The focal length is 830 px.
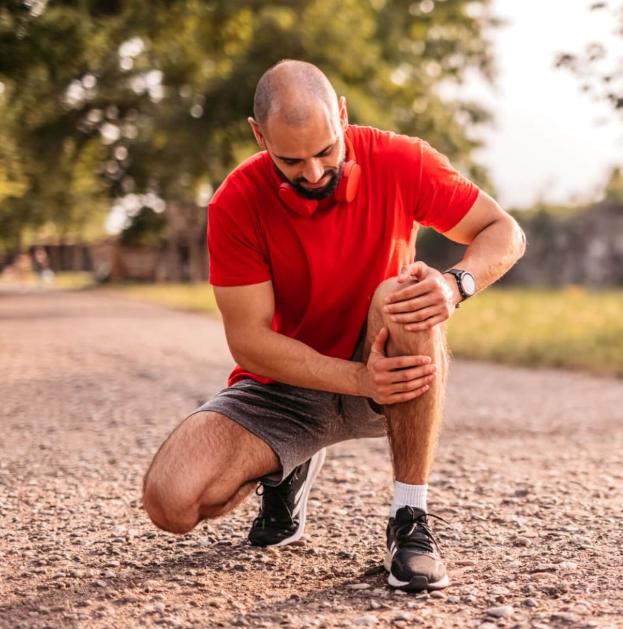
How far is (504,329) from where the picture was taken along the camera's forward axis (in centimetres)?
1212

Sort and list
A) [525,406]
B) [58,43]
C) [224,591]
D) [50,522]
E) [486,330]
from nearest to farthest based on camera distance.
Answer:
[224,591]
[50,522]
[525,406]
[58,43]
[486,330]

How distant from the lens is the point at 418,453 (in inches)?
118

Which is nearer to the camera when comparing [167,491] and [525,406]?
[167,491]

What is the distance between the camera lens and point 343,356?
3270 mm

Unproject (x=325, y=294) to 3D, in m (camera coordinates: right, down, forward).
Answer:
(0.06, -0.08, 3.18)

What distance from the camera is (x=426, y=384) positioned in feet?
9.61

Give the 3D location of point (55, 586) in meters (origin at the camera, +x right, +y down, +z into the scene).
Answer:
(-0.90, 0.95, 2.90)

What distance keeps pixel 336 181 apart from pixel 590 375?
20.7ft

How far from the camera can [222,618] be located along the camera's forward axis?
2.61 m

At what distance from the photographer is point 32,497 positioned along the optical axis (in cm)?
403

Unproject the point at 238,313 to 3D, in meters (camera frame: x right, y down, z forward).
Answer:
(-0.28, 0.00, 3.15)

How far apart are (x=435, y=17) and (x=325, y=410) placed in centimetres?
2414

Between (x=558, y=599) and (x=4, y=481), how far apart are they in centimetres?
291

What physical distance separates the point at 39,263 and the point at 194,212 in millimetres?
8476

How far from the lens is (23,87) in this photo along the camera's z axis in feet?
41.2

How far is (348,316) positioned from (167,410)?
3.52m

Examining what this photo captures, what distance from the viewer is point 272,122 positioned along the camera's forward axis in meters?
2.94

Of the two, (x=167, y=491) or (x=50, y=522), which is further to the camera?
(x=50, y=522)

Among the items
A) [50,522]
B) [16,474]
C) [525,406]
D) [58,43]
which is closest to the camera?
[50,522]

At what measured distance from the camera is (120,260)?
45.2 meters

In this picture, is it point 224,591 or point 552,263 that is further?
point 552,263

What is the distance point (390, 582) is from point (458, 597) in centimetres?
24
